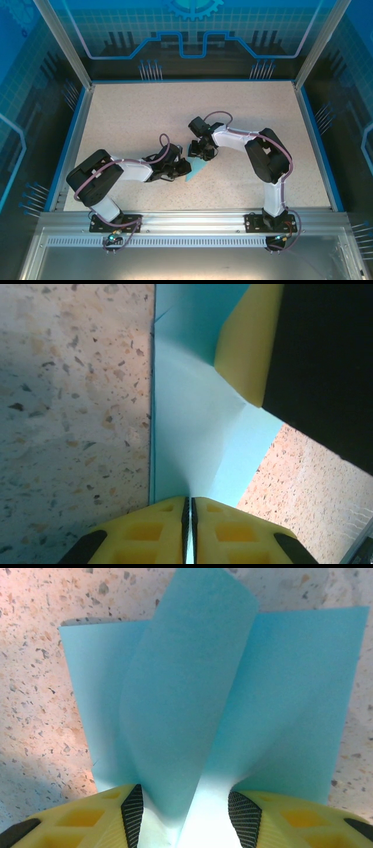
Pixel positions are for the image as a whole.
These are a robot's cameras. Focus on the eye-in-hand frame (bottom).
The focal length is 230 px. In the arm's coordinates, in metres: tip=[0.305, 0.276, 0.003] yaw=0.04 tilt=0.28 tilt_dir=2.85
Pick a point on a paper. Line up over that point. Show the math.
Paper: pixel (186, 684)
Going straight down, the gripper lands at: (191, 793)
Gap right in the image: about -0.001 m
Gap up in the image: about 0.046 m
Image right, in the arm's axes = (cos(yaw), sin(yaw)) = (cos(0.04), sin(0.04)) = (0.999, 0.040)
Image up, in the arm's axes = (-sin(yaw), cos(yaw)) = (-0.040, 0.999)
Move = gap right * image right + gap up * image up = -0.001 * (0.999, 0.040) + 0.046 * (-0.040, 0.999) = (-0.003, 0.046) m
Goal = tip + move = (0.305, 0.276) + (-0.003, 0.046) = (0.302, 0.322) m
Length of the move = sqrt((-0.003)^2 + 0.046^2) = 0.046 m
Already lined up (within 0.02 m)? 0.046 >= 0.02, so no
